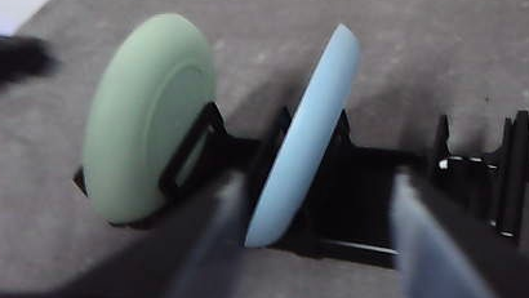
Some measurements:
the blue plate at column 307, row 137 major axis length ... 17.5 centimeters
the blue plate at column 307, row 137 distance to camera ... 39.5 centimeters
